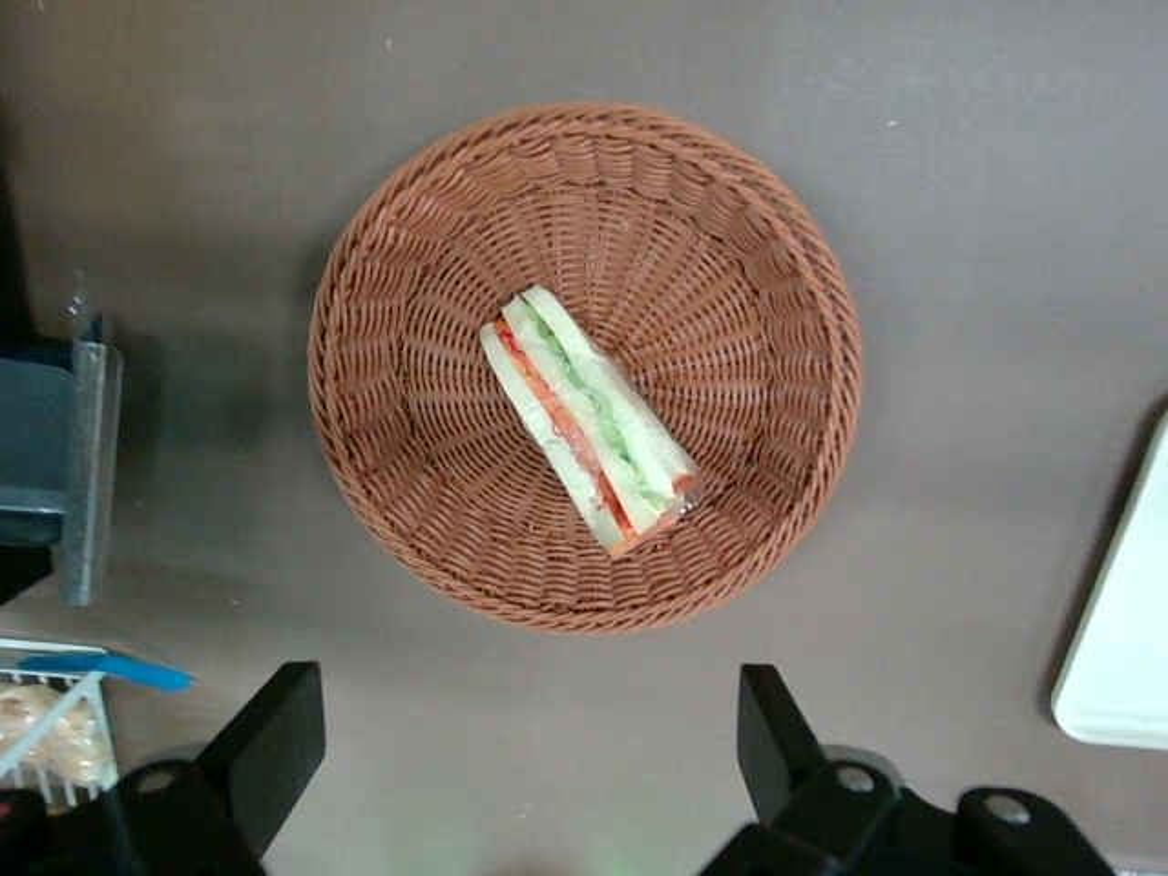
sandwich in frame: YES.
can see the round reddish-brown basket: YES.
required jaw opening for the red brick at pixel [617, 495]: Not in frame.
